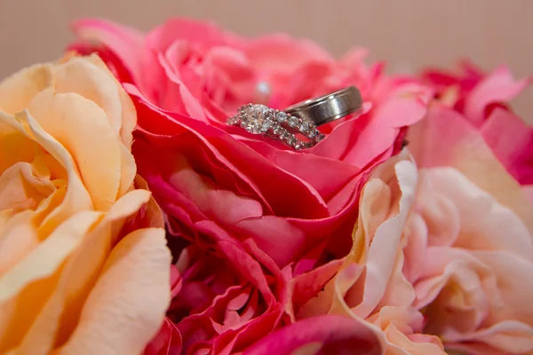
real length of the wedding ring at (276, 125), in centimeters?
2.1 cm

